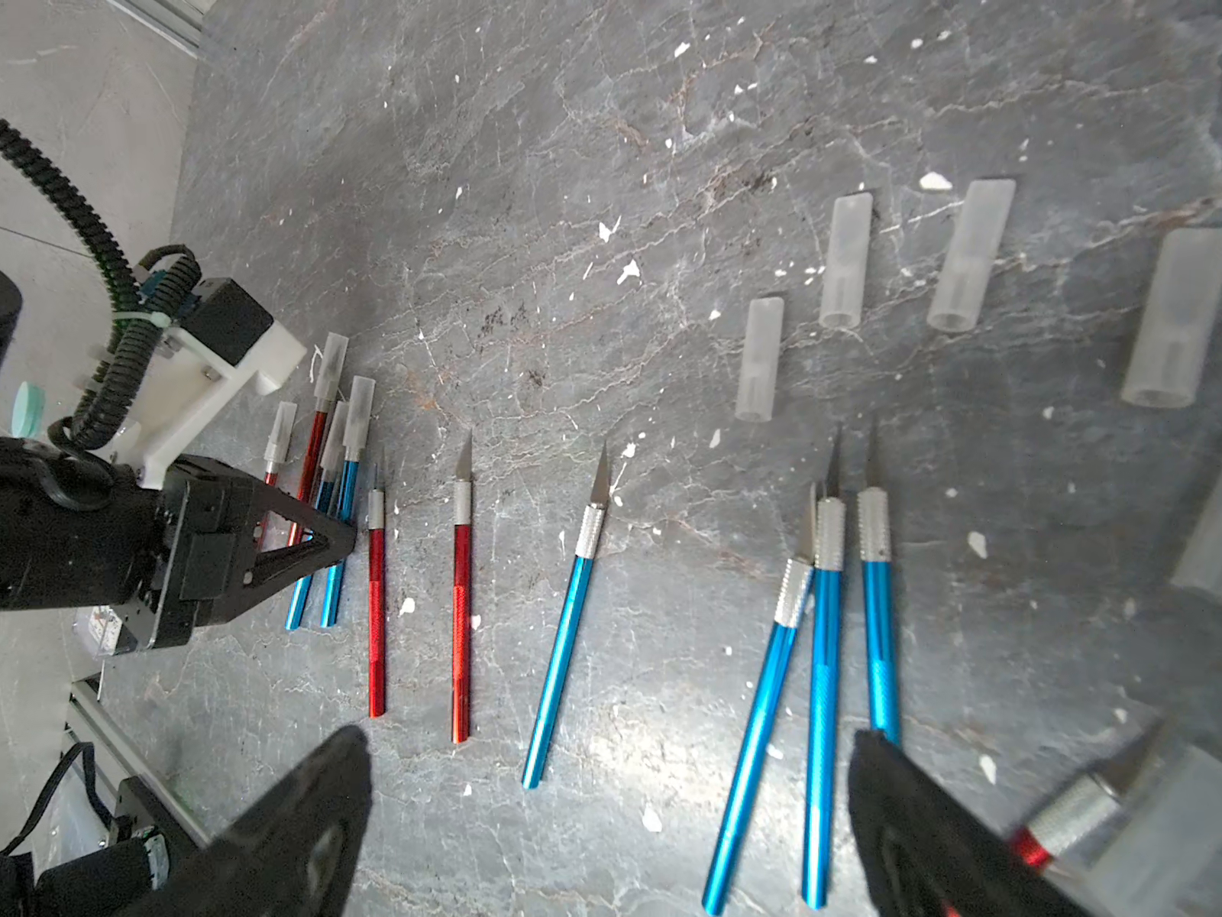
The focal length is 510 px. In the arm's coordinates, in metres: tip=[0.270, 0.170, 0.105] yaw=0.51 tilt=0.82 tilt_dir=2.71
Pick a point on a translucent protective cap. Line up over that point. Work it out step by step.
Translucent protective cap: at (767, 310)
Spot straight below the gripper: (763, 666)
Gap right in the picture ≈ 0.007 m
Gap up in the picture ≈ 0.113 m
Picture right, in the arm's axes = (cos(yaw), sin(yaw)) = (cos(0.51), sin(0.51)) = (0.873, 0.488)
Picture up, in the arm's axes = (-sin(yaw), cos(yaw)) = (-0.488, 0.873)
Move = gap right * picture right + gap up * picture up = 0.007 * (0.873, 0.488) + 0.113 * (-0.488, 0.873) = (-0.049, 0.102) m
Goal = tip + move = (0.270, 0.170) + (-0.049, 0.102) = (0.221, 0.272) m
Length of the move = sqrt((-0.049)^2 + 0.102^2) = 0.113 m
Lined up to begin with (within 0.02 m)? 0.113 >= 0.02, so no
